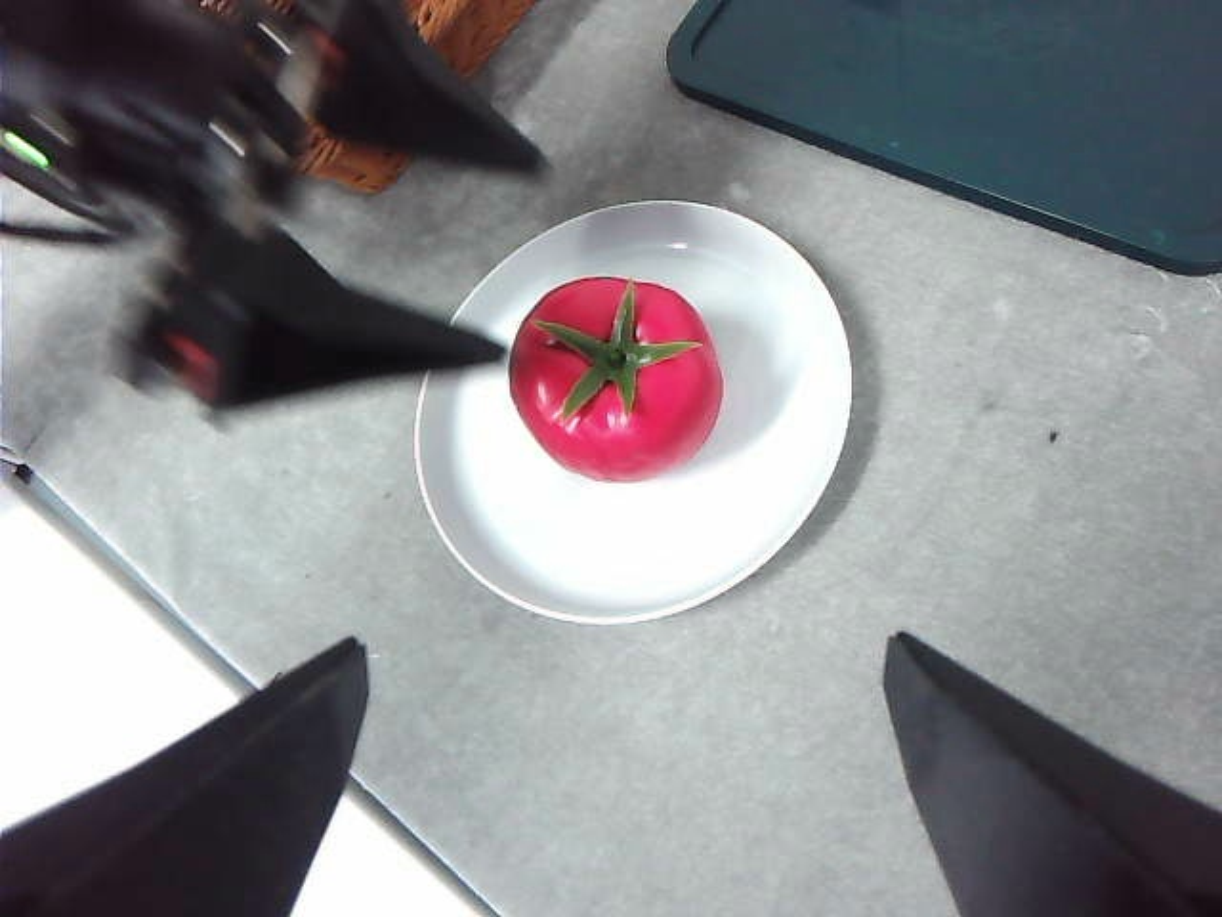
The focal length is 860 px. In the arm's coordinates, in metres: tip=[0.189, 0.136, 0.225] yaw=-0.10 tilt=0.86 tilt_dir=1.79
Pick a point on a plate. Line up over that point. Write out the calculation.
Plate: pixel (579, 549)
Spot straight below the gripper: (824, 776)
Offset right in the image ≈ -0.089 m
Offset up in the image ≈ 0.087 m
Image right, in the arm's axes = (cos(yaw), sin(yaw)) = (cos(-0.10), sin(-0.10)) = (0.995, -0.100)
Image up, in the arm's axes = (-sin(yaw), cos(yaw)) = (0.100, 0.995)
Move = offset right × image right + offset up × image up = -0.089 × (0.995, -0.100) + 0.087 × (0.100, 0.995) = (-0.080, 0.095) m
New position = tip + move = (0.189, 0.136) + (-0.080, 0.095) = (0.109, 0.231) m
Distance to move = √((-0.080)² + 0.095²) = 0.124 m
Lined up before the move (within 0.02 m)? 0.124 ≥ 0.02, so no
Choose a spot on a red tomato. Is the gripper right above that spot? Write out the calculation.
Red tomato: pixel (613, 362)
Spot straight below the gripper: (824, 776)
Offset right in the image ≈ -0.051 m
Offset up in the image ≈ 0.132 m
Image right, in the arm's axes = (cos(yaw), sin(yaw)) = (cos(-0.10), sin(-0.10)) = (0.995, -0.100)
Image up, in the arm's axes = (-sin(yaw), cos(yaw)) = (0.100, 0.995)
Move = offset right × image right + offset up × image up = -0.051 × (0.995, -0.100) + 0.132 × (0.100, 0.995) = (-0.038, 0.136) m
New position = tip + move = (0.189, 0.136) + (-0.038, 0.136) = (0.151, 0.272) m
Distance to move = √((-0.038)² + 0.136²) = 0.141 m
Lined up (within 0.02 m)? 0.141 ≥ 0.02, so no
